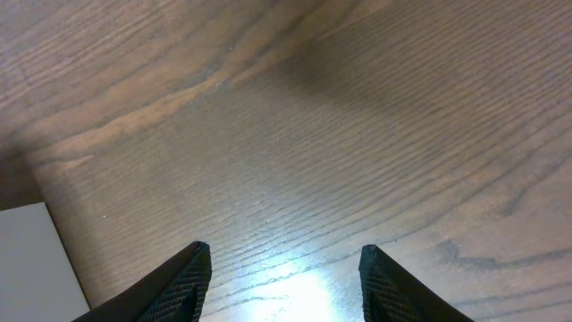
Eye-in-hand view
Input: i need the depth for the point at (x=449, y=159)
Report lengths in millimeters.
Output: Somewhere near 215 millimetres.
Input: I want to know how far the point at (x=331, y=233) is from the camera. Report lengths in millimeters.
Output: Around 229 millimetres.
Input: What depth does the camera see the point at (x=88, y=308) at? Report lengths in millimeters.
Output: 259 millimetres or so.
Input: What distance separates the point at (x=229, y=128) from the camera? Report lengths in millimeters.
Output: It's about 236 millimetres away.
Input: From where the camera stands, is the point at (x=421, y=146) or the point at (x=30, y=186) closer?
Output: Pretty sure it's the point at (x=421, y=146).
